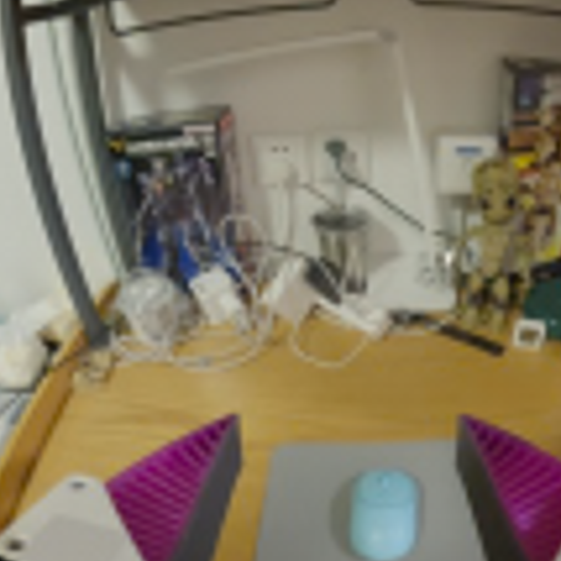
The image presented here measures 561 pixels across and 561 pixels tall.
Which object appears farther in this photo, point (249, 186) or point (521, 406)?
point (249, 186)

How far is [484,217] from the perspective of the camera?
604 mm

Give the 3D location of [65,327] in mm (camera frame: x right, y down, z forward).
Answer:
(-434, 100, 847)

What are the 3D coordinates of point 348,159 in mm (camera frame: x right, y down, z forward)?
(104, -188, 695)

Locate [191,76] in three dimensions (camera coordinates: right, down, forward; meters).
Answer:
(-0.148, -0.315, 0.661)

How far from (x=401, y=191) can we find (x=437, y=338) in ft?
0.81

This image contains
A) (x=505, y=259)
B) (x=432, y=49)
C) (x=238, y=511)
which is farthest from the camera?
(x=505, y=259)

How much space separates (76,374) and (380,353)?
1.490 ft

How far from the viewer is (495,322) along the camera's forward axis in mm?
613

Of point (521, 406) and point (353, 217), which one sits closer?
point (521, 406)

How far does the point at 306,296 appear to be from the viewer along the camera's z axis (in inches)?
27.18

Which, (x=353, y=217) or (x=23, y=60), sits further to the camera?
(x=353, y=217)

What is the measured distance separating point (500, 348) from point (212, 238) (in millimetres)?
469

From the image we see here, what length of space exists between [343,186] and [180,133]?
0.887ft

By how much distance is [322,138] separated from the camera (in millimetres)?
687

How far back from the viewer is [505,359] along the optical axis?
573 mm

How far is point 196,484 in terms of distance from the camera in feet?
0.39

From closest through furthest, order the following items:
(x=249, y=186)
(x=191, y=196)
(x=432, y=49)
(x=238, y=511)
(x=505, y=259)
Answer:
(x=238, y=511), (x=432, y=49), (x=505, y=259), (x=191, y=196), (x=249, y=186)

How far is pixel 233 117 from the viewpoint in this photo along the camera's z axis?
67.8 cm

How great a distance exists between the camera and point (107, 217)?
79.0 centimetres

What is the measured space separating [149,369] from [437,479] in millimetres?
429

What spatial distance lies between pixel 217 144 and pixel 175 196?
0.369 ft

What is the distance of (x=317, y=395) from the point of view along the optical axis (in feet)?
1.90
